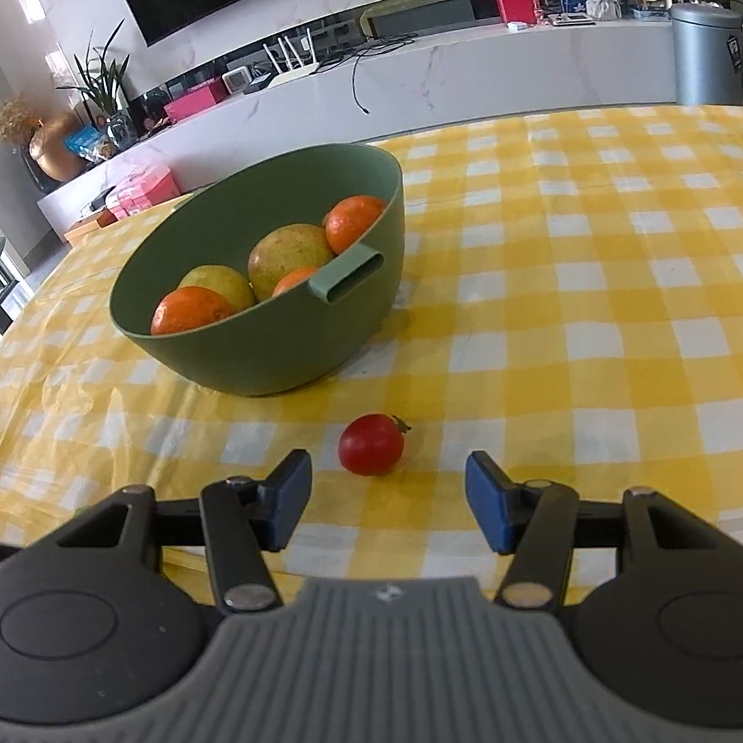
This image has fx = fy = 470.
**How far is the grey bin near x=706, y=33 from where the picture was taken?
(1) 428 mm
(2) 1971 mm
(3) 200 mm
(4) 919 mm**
4

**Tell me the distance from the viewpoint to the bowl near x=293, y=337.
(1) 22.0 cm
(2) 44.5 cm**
1

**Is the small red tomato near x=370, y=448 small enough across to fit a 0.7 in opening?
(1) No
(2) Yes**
1

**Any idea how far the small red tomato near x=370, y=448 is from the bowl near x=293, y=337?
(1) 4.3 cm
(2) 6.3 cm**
2

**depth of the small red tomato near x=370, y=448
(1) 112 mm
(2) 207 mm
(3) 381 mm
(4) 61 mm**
2

